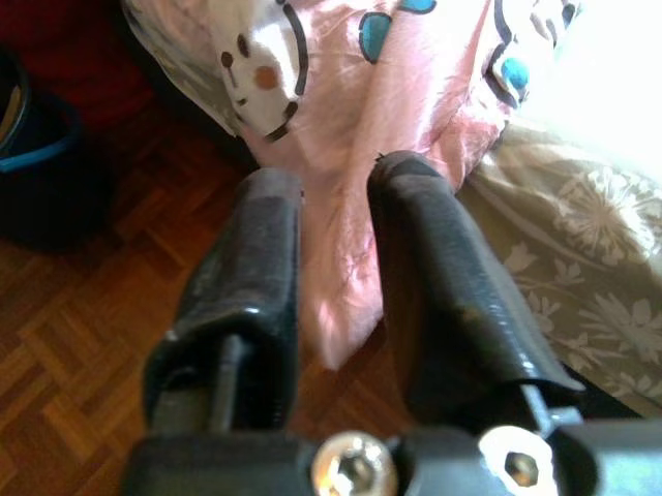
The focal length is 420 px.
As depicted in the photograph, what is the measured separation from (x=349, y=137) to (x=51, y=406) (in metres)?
0.738

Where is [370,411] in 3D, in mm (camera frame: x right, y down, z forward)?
(71, 282, 686)

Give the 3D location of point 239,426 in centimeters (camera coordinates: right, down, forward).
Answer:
(-1.5, 3.0, 6.8)

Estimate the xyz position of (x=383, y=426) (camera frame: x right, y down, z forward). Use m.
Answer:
(0.090, 0.301, 0.672)

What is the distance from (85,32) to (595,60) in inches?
33.60

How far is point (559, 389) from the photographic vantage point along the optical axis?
0.224 feet

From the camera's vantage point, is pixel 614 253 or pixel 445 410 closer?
pixel 445 410

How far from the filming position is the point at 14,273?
85.8 cm

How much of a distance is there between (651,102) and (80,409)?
92.8 cm

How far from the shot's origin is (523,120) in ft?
1.270

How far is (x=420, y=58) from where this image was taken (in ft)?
1.131

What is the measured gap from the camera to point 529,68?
0.396 m

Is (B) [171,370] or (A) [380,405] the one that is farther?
(A) [380,405]

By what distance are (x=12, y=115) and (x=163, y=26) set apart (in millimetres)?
248

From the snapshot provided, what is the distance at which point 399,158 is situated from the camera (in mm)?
91

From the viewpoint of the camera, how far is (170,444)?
0.178 feet

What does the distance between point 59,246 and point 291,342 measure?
0.887m

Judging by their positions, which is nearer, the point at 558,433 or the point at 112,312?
the point at 558,433

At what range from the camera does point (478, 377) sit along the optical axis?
0.074 meters

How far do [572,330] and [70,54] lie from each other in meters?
0.963

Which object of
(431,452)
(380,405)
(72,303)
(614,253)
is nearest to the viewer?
(431,452)

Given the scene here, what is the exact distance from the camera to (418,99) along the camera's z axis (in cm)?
34.4

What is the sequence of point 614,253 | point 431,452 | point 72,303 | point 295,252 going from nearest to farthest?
point 431,452 < point 295,252 < point 614,253 < point 72,303
